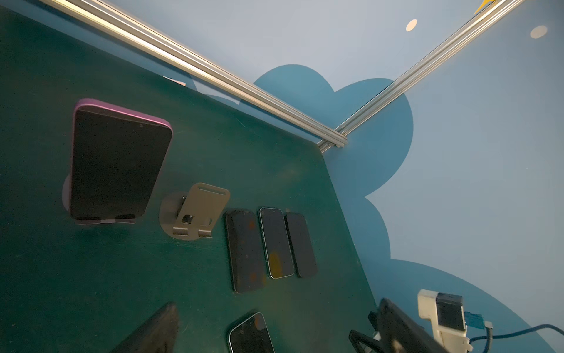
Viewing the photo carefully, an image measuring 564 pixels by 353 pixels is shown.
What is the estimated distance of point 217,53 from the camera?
42.1cm

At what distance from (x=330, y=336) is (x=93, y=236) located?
1.556 feet

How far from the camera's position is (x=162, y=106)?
1.289 ft

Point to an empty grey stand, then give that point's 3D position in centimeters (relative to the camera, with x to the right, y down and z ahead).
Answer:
(195, 210), at (-11.6, 1.9, 27.7)

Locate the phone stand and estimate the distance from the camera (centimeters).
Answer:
(100, 221), 23.3 centimeters

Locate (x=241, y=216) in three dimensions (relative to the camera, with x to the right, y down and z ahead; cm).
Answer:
(-7.5, 3.9, 40.6)

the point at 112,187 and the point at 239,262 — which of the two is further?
the point at 239,262

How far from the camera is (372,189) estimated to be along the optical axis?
70.1 centimetres

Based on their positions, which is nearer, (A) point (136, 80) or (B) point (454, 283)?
(A) point (136, 80)

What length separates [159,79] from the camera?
41.4cm

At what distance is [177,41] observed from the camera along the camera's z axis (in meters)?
0.381

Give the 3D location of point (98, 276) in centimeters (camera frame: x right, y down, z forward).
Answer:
(-21.7, 9.0, 23.8)

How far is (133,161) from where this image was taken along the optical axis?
194 millimetres

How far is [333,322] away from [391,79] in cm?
68.2

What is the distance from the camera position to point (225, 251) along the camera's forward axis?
1.182 feet

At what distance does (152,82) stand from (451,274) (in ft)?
2.783

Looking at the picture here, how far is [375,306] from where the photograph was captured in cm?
61.7

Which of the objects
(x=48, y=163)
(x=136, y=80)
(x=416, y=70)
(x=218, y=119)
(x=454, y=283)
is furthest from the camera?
(x=416, y=70)

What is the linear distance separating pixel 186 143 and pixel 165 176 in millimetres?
87
